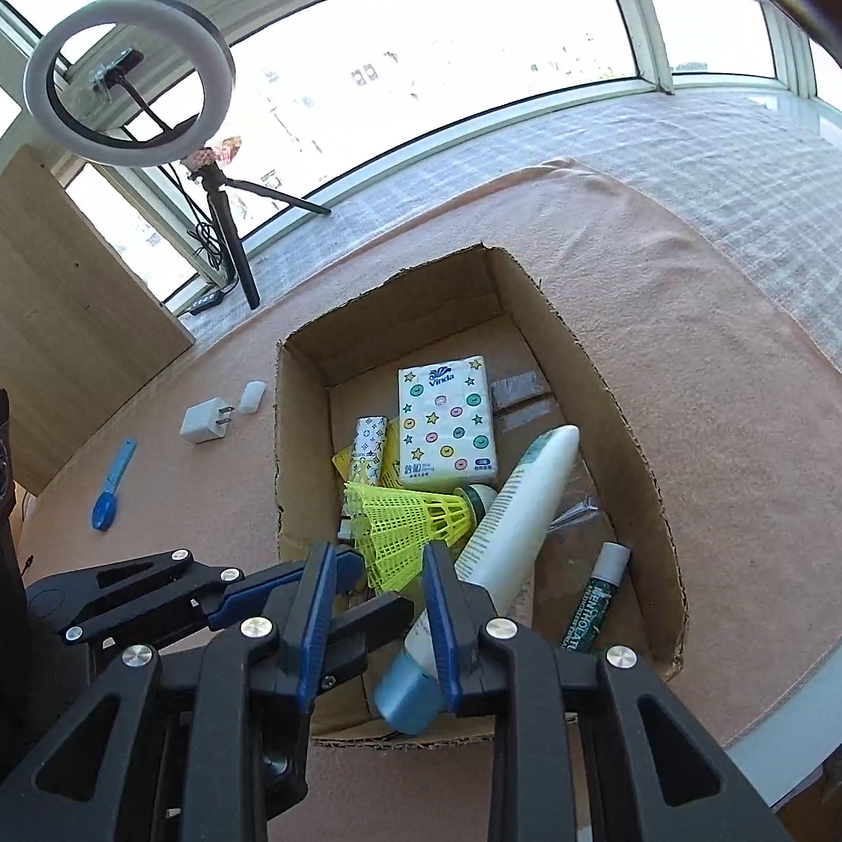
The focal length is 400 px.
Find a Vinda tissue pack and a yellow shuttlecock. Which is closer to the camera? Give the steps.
Vinda tissue pack: pixel (447, 421), depth ≈ 21.9 cm
Yellow shuttlecock: pixel (409, 519), depth ≈ 18.3 cm
Depths: 18.3 < 21.9
Answer: yellow shuttlecock
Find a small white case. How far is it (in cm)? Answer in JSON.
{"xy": [251, 397], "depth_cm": 35.8}
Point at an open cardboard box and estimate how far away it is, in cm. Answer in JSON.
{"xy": [600, 423], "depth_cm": 17.0}
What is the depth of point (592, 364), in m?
0.162
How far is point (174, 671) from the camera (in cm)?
6.6
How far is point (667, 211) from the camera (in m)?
0.246
